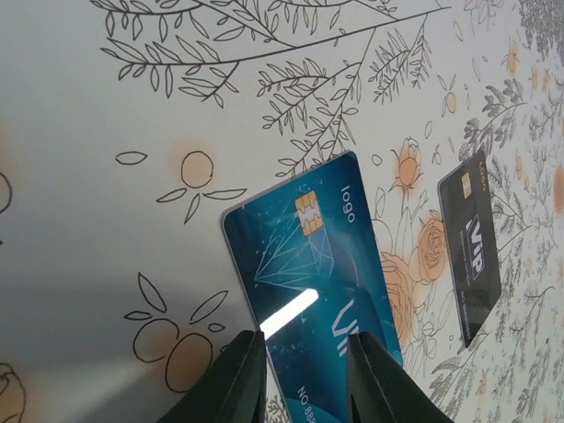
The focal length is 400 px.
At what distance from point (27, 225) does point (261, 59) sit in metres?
0.06

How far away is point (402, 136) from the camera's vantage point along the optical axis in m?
0.15

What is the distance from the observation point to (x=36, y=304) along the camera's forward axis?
0.227 ft

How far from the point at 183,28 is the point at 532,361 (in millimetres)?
305

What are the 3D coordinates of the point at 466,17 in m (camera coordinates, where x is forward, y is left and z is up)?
(0.183, -0.087, 0.092)

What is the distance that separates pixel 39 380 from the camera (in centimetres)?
7.0

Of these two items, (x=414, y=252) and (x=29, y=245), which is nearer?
(x=29, y=245)

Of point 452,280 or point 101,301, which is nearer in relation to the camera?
point 101,301

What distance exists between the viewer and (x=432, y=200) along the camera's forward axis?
0.16 m

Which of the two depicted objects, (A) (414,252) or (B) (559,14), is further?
(B) (559,14)

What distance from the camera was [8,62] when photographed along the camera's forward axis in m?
0.07

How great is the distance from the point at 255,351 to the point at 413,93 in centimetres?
11.3

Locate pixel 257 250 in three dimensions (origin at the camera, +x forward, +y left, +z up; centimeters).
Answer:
(10.1, 0.6, -1.0)

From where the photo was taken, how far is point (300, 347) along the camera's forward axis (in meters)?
0.11

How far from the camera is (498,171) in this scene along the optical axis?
0.21m

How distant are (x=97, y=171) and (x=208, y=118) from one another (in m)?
0.03

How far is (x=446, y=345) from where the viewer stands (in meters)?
0.18

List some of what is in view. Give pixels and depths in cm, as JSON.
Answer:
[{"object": "black card", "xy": [471, 257], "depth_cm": 19.2}, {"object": "blue card", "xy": [314, 267], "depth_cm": 11.5}]
